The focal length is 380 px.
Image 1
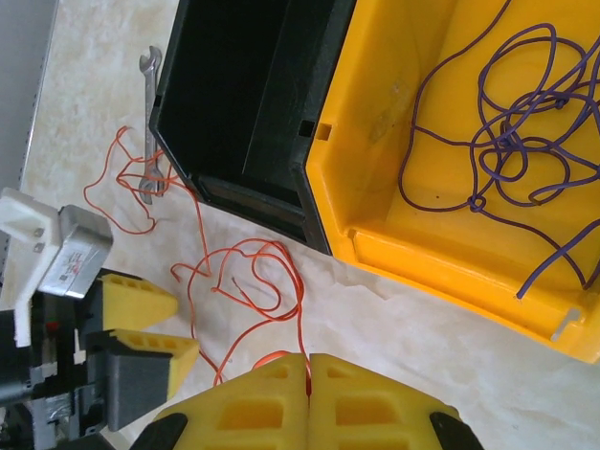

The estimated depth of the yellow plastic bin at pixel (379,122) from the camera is 176 mm.
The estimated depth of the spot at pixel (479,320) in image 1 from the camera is 189 mm.
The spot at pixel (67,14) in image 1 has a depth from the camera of 478 mm.
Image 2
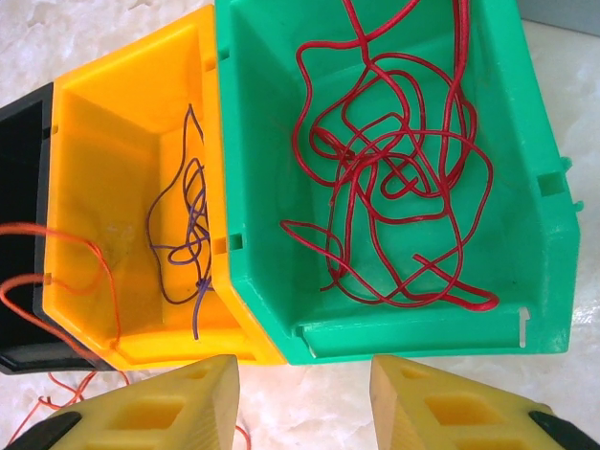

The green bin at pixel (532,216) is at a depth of 123 mm.
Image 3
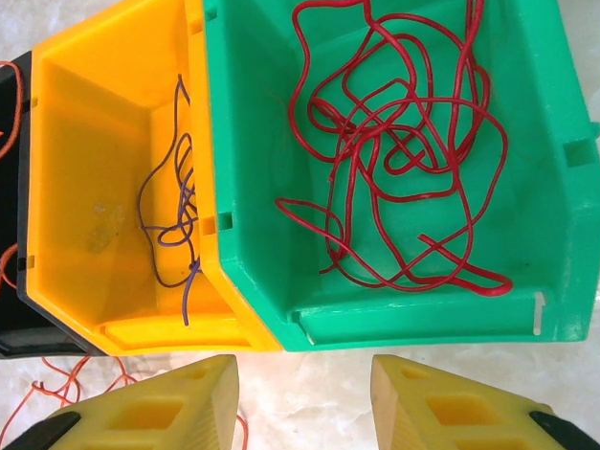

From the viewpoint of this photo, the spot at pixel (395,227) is 190 mm away.
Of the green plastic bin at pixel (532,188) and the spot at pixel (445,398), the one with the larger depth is the green plastic bin at pixel (532,188).
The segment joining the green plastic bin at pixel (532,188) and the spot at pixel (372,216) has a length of 78 mm.
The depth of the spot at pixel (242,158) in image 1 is 283 mm.
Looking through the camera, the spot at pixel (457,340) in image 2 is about 153 mm away.
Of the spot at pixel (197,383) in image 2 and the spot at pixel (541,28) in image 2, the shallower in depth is the spot at pixel (197,383) in image 2.
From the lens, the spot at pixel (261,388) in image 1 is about 72 mm away.
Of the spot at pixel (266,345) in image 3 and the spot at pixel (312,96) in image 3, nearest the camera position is the spot at pixel (266,345) in image 3.
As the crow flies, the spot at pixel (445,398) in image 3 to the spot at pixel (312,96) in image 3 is 178 mm.
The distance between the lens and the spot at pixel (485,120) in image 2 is 160 mm.
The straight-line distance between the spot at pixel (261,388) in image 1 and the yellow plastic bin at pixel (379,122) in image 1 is 138 mm.
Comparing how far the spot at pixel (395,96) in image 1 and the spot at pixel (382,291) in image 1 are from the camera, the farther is the spot at pixel (382,291) in image 1.
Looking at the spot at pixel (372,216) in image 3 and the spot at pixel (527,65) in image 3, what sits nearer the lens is the spot at pixel (527,65) in image 3.
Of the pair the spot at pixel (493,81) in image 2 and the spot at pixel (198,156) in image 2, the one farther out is the spot at pixel (198,156) in image 2.
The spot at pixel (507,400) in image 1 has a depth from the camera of 179 mm.
